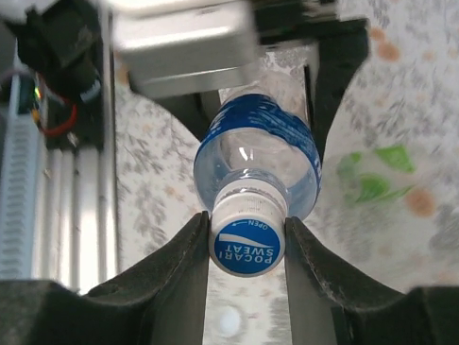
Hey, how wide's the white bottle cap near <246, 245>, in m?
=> Around 0.027 m.
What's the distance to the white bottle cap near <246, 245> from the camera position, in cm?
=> Around 13.7 cm.
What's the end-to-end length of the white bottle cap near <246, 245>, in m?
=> Around 0.038 m.
